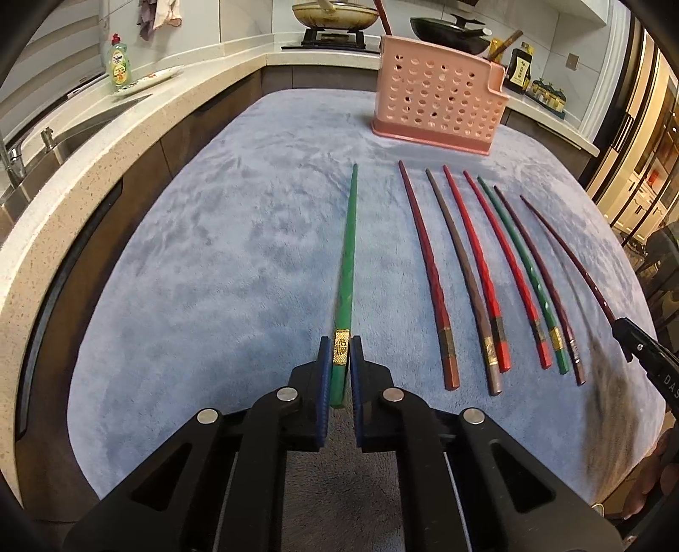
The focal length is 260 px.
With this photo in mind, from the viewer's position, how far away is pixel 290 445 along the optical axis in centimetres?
6.1

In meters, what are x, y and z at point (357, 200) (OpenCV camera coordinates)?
(0.015, -0.067, 0.226)

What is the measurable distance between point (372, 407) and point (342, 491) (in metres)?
0.078

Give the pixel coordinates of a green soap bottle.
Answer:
(119,64)

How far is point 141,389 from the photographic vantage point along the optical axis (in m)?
0.117

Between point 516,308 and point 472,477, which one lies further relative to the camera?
point 516,308

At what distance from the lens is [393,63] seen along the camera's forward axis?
231 millimetres

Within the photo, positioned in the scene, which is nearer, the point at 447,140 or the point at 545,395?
the point at 545,395

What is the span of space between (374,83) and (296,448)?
823 mm

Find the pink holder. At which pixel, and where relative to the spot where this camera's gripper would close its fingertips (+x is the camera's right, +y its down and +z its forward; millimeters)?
(439, 111), offset (129, -248, 142)

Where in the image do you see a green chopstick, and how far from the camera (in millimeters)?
(347, 255), 184 millimeters

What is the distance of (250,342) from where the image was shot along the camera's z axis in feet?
0.478

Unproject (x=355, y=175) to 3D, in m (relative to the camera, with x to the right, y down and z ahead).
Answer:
(0.015, -0.101, 0.249)

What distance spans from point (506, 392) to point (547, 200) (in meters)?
0.292

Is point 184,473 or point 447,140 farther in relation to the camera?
point 447,140

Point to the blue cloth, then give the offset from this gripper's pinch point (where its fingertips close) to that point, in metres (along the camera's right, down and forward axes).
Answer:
(212,255), offset (-0.096, -0.050, 0.050)

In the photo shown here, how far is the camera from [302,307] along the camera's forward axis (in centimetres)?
16.2

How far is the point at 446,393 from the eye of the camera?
0.439 feet

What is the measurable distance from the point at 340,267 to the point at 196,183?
184 millimetres

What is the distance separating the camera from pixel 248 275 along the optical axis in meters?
0.173

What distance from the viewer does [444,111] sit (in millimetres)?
271

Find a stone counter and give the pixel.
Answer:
(64, 170)
